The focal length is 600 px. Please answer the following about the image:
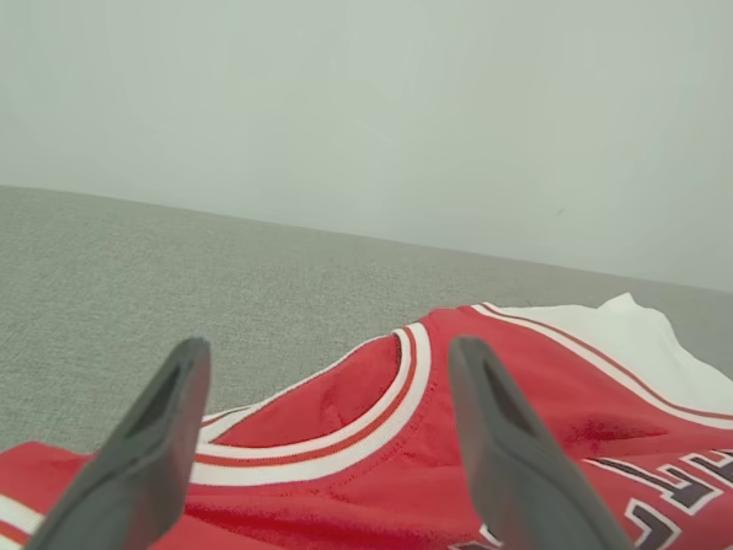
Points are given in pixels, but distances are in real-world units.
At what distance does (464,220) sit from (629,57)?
0.693ft

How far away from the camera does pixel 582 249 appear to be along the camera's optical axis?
0.667 m

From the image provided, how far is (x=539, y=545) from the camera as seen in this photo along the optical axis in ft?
0.233

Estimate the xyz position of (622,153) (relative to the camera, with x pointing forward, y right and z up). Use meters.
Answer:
(0.626, 0.255, 0.120)

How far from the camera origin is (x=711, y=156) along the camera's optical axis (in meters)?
0.629

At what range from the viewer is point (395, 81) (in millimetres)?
594

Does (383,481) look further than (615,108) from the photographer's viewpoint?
No

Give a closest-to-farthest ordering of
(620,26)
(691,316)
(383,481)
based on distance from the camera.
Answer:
(383,481) < (691,316) < (620,26)

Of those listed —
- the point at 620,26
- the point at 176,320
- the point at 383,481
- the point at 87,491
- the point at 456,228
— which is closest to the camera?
the point at 87,491

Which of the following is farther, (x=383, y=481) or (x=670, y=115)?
(x=670, y=115)

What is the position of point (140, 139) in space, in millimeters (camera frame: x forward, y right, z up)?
(610, -232, 139)

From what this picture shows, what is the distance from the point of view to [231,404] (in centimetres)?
26.1

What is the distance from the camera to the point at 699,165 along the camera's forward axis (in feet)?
2.075

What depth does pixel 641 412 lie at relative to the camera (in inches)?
11.35

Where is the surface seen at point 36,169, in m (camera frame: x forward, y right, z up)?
(0.619, -0.352, 0.114)

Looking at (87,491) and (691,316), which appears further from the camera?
(691,316)

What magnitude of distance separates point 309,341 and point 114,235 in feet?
0.590

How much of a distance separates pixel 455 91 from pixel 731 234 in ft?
1.108

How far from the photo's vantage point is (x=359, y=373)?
0.267m

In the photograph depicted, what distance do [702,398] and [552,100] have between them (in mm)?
365

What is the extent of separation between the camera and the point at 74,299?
0.319 meters

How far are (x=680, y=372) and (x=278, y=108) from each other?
0.429 meters

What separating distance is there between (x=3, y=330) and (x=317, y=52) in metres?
0.405
